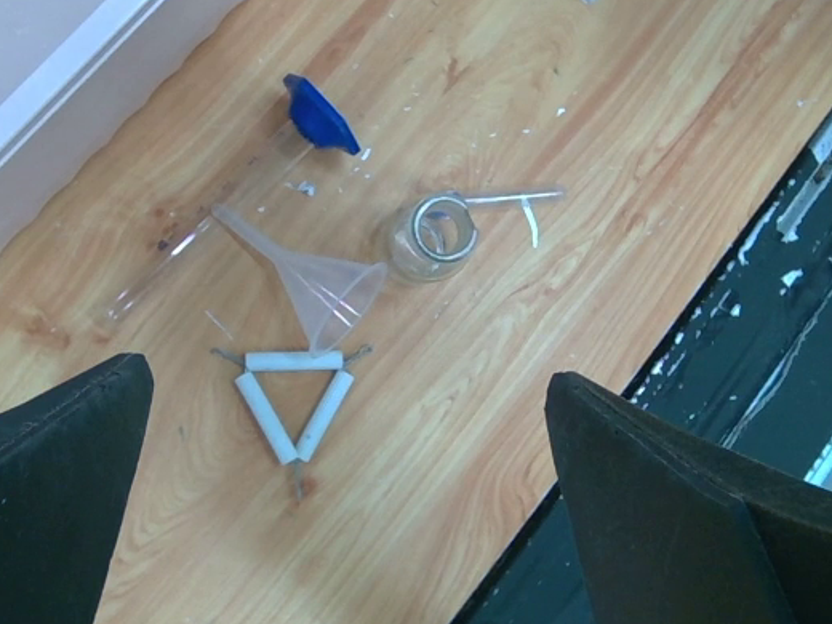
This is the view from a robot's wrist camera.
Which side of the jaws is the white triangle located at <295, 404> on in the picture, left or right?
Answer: left
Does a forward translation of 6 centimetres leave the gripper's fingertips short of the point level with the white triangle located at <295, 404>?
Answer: yes
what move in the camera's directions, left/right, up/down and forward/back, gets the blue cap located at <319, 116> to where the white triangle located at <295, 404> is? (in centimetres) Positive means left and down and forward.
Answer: 1.5, 15.7, 3.0
